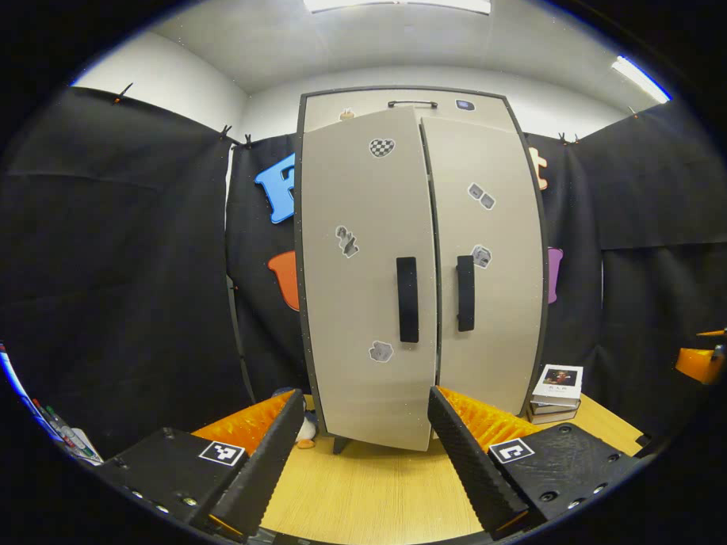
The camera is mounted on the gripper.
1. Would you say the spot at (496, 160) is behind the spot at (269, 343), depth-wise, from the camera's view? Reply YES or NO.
NO
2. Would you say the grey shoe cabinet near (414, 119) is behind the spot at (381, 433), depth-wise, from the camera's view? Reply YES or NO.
NO
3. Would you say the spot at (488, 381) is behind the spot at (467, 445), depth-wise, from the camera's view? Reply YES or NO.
YES
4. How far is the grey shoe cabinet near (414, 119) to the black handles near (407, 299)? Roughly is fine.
36 cm
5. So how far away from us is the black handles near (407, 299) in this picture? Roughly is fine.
40 cm
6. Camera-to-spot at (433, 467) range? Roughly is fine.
43 cm
